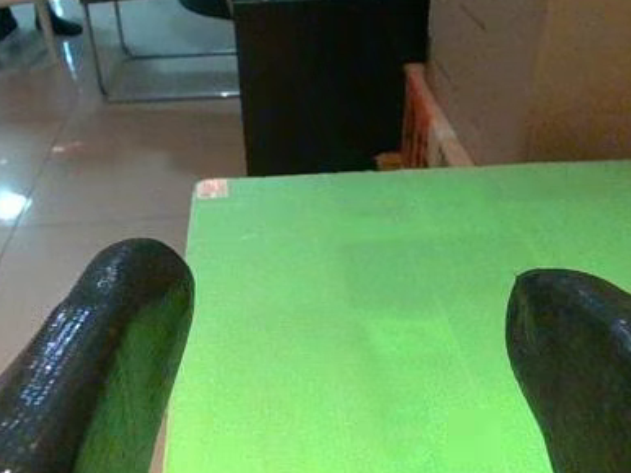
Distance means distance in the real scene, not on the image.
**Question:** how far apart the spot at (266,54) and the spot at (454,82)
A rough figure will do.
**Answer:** 27 cm

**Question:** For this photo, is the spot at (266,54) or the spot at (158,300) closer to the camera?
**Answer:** The spot at (158,300)

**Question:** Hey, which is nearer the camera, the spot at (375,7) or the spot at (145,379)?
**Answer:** The spot at (145,379)

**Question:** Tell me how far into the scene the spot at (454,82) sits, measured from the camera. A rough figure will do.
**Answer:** 75 cm

